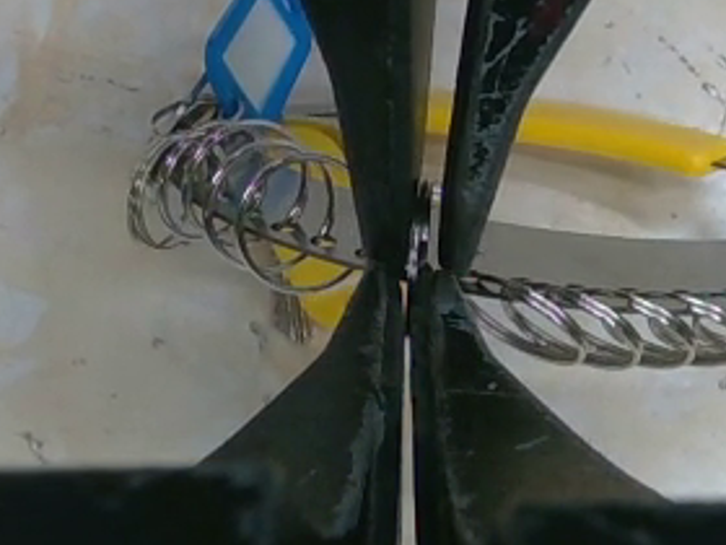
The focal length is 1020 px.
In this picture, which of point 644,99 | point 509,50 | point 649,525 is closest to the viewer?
point 649,525

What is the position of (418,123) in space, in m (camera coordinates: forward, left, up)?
(0.126, -0.007, 0.019)

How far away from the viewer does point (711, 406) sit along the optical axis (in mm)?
213

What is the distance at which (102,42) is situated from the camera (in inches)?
9.66

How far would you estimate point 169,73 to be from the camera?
0.242m

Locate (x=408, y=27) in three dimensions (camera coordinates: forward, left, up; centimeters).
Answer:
(10.9, -0.5, 2.7)

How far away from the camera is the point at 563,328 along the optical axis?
15.2 centimetres

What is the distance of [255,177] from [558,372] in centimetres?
8.4

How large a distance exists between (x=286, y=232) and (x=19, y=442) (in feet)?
0.306

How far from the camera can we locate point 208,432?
22.3 centimetres

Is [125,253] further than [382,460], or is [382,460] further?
[125,253]

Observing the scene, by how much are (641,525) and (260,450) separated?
5.5 cm

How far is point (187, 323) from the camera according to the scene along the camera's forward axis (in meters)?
0.229

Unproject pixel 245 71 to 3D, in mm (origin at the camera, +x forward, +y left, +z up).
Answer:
(224, 26, 45)

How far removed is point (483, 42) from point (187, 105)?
0.443ft

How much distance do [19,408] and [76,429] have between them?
0.046 feet

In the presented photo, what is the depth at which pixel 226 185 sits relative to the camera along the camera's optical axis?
7.03 inches

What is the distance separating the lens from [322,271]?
0.182m

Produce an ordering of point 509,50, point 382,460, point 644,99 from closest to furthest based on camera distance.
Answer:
1. point 382,460
2. point 509,50
3. point 644,99

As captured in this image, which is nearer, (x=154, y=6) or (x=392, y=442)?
(x=392, y=442)

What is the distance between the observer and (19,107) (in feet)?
0.800

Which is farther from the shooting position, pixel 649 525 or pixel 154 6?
pixel 154 6

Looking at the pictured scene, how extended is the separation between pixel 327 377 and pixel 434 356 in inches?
0.49
